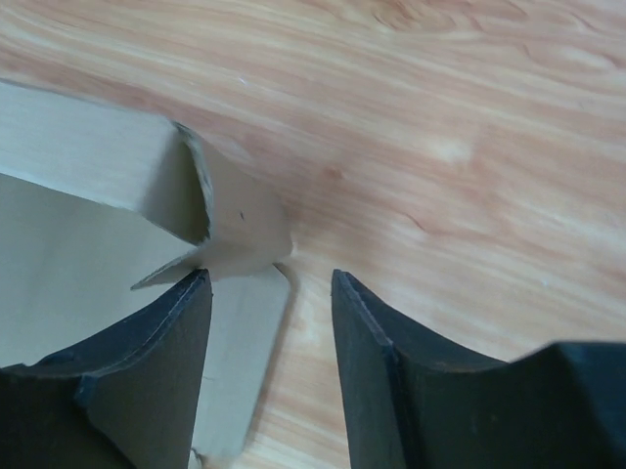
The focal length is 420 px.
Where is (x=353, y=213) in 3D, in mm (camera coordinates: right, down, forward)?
(23, -12, 245)

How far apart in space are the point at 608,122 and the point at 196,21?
9.53 inches

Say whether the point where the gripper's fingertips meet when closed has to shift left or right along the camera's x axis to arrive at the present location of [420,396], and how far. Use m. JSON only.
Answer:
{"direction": "right", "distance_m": 0.036}

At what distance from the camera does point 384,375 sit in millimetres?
77

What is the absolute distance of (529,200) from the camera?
0.236 metres

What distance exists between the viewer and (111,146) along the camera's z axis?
11.1cm

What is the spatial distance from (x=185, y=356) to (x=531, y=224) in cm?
20.1

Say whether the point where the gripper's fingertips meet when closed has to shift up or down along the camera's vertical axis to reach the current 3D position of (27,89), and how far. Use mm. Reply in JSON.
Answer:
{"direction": "up", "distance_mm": 60}

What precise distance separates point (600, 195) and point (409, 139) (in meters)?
0.101

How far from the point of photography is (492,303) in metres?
0.236

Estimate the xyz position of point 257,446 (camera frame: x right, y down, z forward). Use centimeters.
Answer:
(-3.3, 12.4, 24.4)

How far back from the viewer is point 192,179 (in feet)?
0.419

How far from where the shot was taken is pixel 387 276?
0.792ft

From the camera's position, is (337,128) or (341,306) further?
(337,128)

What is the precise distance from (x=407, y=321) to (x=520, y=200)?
168 millimetres

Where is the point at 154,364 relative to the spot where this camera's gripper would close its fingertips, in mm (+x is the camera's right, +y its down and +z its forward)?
(-10, 8, -69)

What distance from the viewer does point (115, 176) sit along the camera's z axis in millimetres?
110

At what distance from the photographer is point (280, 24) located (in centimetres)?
25.3

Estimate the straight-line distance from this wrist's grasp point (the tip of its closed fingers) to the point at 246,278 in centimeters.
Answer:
10.2

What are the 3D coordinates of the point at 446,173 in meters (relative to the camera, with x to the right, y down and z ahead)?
(0.073, -0.034, 0.241)

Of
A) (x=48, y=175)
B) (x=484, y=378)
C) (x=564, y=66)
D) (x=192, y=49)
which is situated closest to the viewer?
(x=484, y=378)

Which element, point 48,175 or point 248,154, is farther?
point 248,154

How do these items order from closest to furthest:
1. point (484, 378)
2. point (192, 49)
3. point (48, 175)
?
1. point (484, 378)
2. point (48, 175)
3. point (192, 49)

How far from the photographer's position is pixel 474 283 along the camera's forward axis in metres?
0.237

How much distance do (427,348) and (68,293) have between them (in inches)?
9.97

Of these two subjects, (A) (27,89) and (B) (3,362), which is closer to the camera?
(A) (27,89)

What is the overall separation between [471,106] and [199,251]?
0.181 metres
